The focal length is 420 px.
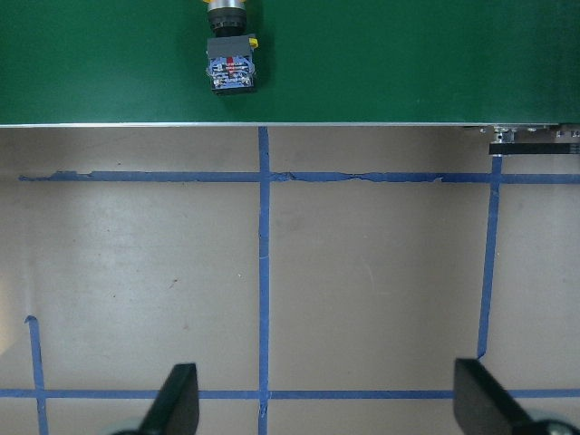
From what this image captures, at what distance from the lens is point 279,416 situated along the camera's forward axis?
47.0cm

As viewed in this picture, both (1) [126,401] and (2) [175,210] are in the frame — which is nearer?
(2) [175,210]

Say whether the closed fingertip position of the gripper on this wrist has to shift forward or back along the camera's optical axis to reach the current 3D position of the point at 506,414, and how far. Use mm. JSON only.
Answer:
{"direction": "back", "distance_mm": 50}

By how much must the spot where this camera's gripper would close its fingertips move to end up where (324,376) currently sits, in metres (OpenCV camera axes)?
(0.024, 0.117, 0.303)

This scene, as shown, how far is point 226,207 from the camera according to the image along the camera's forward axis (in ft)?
1.426

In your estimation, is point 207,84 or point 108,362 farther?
point 108,362

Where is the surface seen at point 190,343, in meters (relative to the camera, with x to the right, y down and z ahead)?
(-0.109, 0.136, 0.456)

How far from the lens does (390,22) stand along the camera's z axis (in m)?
0.344

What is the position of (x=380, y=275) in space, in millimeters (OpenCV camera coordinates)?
(94, 61, 447)

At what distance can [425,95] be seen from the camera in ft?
1.147

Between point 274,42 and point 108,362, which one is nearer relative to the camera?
point 274,42

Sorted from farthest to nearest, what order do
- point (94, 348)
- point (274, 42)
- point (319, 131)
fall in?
point (94, 348), point (319, 131), point (274, 42)

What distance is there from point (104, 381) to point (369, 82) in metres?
0.413

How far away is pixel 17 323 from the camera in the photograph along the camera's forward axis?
45.0 cm

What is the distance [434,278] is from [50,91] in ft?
1.321

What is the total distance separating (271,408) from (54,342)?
246 millimetres

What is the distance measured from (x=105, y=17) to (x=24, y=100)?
0.316ft

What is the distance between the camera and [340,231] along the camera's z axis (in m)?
0.440

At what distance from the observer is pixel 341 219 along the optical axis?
438 mm

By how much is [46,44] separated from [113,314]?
0.268 m

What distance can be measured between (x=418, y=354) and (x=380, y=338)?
46 mm

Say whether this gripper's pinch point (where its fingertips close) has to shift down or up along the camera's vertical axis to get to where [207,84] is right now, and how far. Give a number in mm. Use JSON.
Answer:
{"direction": "up", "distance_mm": 167}

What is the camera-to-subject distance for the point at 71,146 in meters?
0.423

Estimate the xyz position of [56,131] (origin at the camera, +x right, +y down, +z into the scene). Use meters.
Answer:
(-0.235, -0.086, 0.421)

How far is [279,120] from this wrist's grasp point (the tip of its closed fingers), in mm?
236

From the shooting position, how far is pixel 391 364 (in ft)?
1.516

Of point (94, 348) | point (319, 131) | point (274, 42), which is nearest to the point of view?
point (274, 42)
